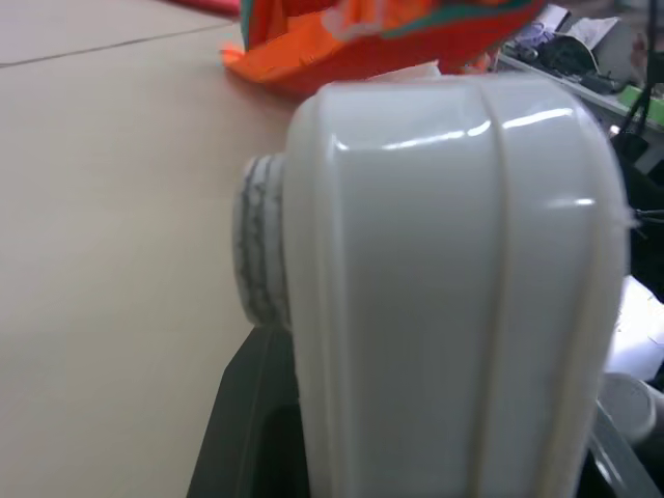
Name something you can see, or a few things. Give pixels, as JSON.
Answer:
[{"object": "white box", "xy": [447, 289]}]

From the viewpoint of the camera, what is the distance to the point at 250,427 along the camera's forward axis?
5.7cm

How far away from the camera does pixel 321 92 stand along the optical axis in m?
0.057
